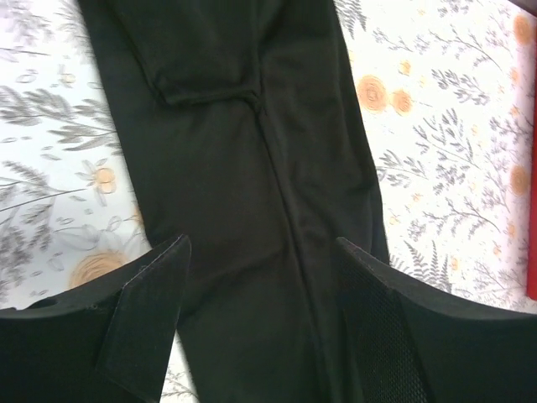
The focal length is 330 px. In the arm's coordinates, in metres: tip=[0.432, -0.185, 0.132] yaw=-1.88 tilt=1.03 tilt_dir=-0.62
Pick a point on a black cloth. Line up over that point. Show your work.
Black cloth: at (232, 96)
Where the gripper would land: (194, 238)
Error right in the image ≈ 0.025 m
Error up in the image ≈ 0.111 m
Image right, in the arm's axes = (cos(yaw), sin(yaw)) = (cos(-1.88), sin(-1.88)) = (-0.304, -0.953)
Image up, in the arm's axes = (-sin(yaw), cos(yaw)) = (0.953, -0.304)
Move = error right × image right + error up × image up = 0.025 × (-0.304, -0.953) + 0.111 × (0.953, -0.304) = (0.098, -0.058) m
Target = tip + move = (0.432, -0.185) + (0.098, -0.058) = (0.530, -0.243) m
Length of the move = √(0.098² + (-0.058)²) = 0.114 m
Lined up before the move (within 0.02 m)? 0.114 ≥ 0.02, so no
